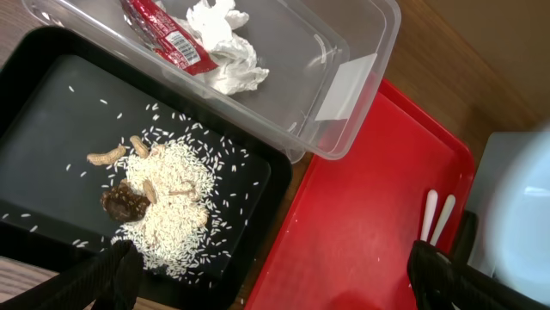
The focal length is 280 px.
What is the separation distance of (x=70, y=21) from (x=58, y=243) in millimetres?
208

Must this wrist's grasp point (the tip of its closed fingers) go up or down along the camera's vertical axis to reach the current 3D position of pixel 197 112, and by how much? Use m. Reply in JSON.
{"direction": "up", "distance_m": 0.081}

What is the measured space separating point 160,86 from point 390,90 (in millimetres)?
313

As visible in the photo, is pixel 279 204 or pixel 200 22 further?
pixel 279 204

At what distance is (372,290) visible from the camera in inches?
16.16

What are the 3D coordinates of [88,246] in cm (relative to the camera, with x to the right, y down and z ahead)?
(-18.4, 8.9, 27.1)

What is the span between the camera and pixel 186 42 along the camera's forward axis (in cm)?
25.5

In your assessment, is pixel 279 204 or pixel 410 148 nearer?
pixel 279 204

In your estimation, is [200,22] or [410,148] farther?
[410,148]

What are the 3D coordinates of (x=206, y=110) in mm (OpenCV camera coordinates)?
(-73, -48, 294)

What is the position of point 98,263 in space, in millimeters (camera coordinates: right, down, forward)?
(-48, 29, 74)

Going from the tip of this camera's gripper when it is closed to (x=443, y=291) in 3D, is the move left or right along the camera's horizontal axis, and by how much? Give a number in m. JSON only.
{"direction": "right", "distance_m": 0.047}

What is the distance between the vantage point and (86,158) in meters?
0.270

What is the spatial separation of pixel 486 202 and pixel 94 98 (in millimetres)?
583

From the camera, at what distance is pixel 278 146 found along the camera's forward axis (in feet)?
1.040

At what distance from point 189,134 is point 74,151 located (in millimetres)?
109

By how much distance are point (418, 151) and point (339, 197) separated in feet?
0.535

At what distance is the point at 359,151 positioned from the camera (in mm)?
398

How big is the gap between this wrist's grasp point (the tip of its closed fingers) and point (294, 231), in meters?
0.273

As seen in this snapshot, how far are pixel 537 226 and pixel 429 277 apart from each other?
0.477 meters

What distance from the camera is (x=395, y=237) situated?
0.426 m

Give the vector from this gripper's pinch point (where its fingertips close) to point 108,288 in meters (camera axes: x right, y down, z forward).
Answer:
(-0.046, 0.004, -0.017)

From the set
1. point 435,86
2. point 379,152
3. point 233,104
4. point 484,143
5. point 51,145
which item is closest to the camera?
point 233,104

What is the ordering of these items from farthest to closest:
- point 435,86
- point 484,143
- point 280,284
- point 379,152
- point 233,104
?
point 484,143 > point 435,86 > point 379,152 > point 280,284 > point 233,104

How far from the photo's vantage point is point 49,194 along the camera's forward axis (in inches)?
10.20

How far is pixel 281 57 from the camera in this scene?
34.9cm

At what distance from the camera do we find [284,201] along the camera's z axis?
353 millimetres
